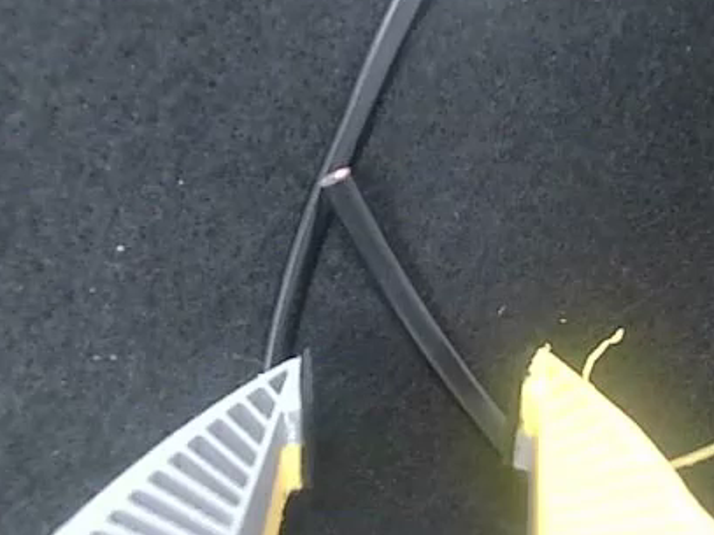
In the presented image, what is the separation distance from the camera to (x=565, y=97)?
13.6 cm

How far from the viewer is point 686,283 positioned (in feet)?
0.459

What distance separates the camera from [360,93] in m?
0.130

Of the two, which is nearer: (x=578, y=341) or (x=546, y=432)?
(x=546, y=432)

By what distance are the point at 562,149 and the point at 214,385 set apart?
70 mm

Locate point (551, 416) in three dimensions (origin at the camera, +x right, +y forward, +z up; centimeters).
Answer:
(2.7, 11.0, -2.1)

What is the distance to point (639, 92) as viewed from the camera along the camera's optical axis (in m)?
0.137

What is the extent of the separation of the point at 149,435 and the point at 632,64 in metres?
0.102

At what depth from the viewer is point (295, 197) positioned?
0.130 m

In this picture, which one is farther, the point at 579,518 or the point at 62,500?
the point at 62,500

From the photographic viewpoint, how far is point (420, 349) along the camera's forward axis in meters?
0.134

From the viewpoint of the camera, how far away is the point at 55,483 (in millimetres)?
128

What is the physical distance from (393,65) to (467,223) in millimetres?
29

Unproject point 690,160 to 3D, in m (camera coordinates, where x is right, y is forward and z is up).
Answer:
(0.059, 0.139, 0.019)

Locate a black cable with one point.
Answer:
(362, 95)

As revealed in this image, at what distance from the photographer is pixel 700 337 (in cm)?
14.1
